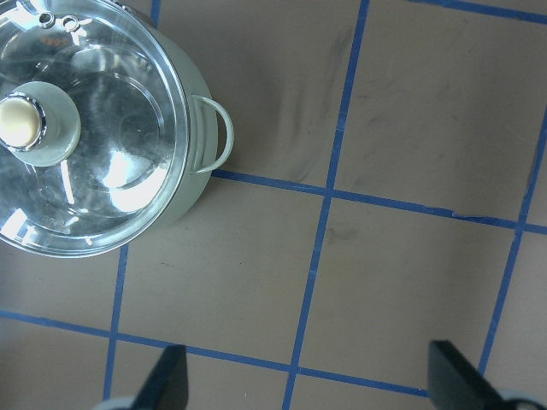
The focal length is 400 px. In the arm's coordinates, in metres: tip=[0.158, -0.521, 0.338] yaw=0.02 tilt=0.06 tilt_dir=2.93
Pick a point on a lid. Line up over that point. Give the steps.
Lid: pixel (94, 132)
Where the gripper would land: (301, 230)
Offset right in the picture ≈ -0.189 m
Offset up in the picture ≈ 0.111 m
Picture right, in the arm's axes = (cos(yaw), sin(yaw)) = (cos(0.02), sin(0.02)) = (1.000, 0.020)
Picture up, in the arm's axes = (-sin(yaw), cos(yaw)) = (-0.020, 1.000)
Move = offset right × picture right + offset up × picture up = -0.189 × (1.000, 0.020) + 0.111 × (-0.020, 1.000) = (-0.191, 0.107) m
Goal = tip + move = (0.158, -0.521) + (-0.191, 0.107) = (-0.033, -0.414) m
Distance to move = √((-0.191)² + 0.107²) = 0.219 m
Lined up to begin with (within 0.02 m)? 0.219 ≥ 0.02, so no
